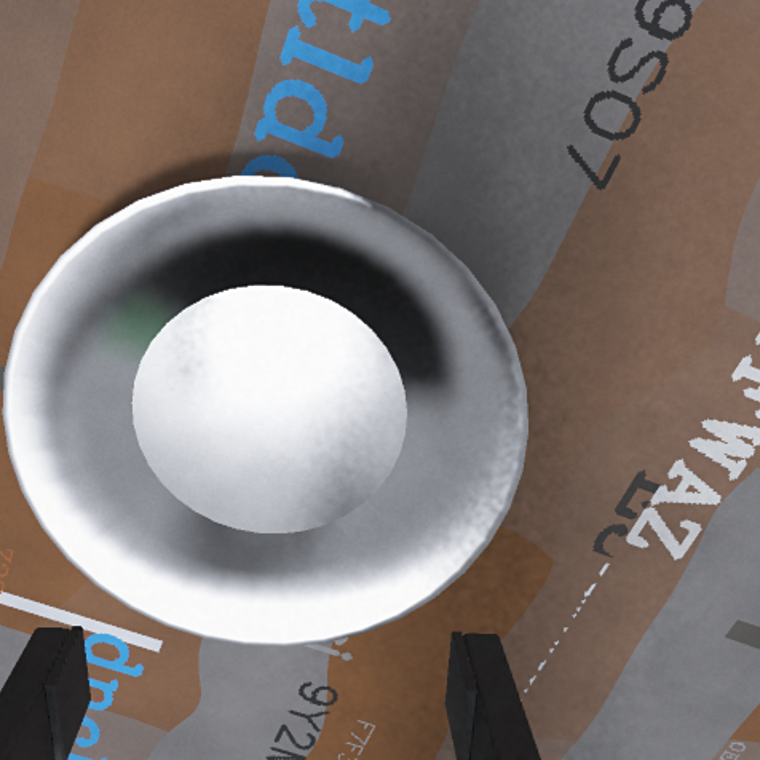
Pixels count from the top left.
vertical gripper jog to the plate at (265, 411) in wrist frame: up by 1.4 centimeters
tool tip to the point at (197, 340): 11.0 centimeters
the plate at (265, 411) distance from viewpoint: 23.1 centimeters
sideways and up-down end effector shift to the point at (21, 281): left by 8.9 centimeters; up by 5.9 centimeters
